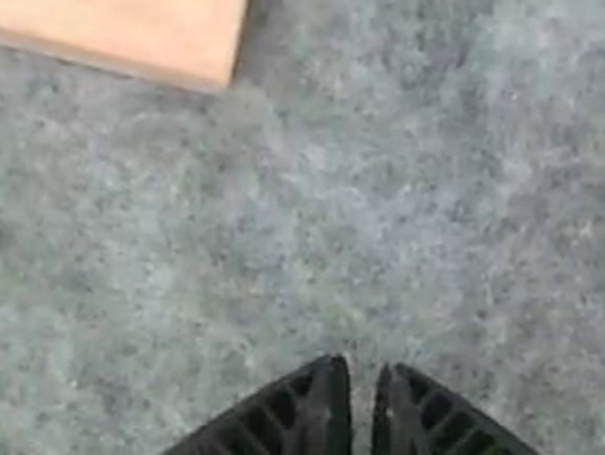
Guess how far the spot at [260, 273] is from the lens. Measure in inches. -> Roughly 5 in
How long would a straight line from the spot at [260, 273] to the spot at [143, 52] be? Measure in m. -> Roughly 0.03 m
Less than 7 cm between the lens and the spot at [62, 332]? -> No
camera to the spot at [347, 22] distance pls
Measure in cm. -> Roughly 14 cm
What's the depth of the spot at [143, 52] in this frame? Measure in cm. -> Roughly 13 cm
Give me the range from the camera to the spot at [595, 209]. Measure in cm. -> Roughly 14 cm
